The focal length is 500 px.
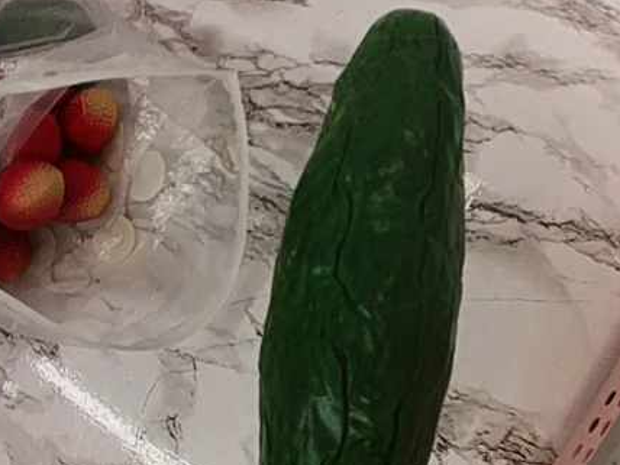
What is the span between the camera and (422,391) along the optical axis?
77 mm

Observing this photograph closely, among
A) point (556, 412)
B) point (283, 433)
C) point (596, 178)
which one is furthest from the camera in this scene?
point (596, 178)

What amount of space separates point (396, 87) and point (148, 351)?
209mm

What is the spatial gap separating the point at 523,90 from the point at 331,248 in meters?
0.233

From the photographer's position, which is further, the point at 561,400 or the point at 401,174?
the point at 561,400

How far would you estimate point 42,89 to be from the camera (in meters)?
0.192

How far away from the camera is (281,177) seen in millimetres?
269

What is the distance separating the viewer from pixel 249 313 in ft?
0.825

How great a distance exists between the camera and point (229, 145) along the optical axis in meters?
0.275

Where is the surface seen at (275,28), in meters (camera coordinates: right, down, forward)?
(-0.022, -0.129, 0.298)

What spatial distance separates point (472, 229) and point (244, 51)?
17.3 centimetres

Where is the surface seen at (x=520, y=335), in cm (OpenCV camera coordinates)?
(10.4, 5.0, 22.9)

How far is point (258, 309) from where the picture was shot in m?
0.251

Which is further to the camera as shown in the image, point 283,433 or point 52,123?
point 52,123

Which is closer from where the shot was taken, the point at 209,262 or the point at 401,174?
the point at 401,174

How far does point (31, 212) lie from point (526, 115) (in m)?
0.267

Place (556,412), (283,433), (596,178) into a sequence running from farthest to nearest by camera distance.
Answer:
1. (596,178)
2. (556,412)
3. (283,433)

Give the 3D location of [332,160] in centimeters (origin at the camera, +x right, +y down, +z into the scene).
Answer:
(0.4, -1.3, 9.1)

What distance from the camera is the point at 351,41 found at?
28.7 cm

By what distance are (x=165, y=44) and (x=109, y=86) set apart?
49 mm

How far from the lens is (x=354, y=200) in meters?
0.085

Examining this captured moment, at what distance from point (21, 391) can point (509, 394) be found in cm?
27.6

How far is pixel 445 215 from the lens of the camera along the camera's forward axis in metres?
0.088
